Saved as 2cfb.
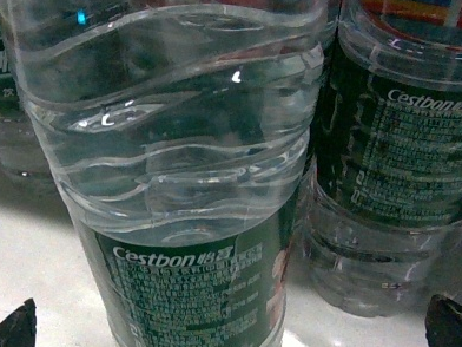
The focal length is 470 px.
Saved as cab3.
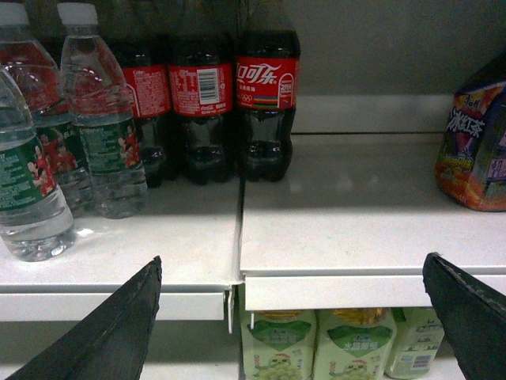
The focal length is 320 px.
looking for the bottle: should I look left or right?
Left
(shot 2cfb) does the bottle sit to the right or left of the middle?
Right
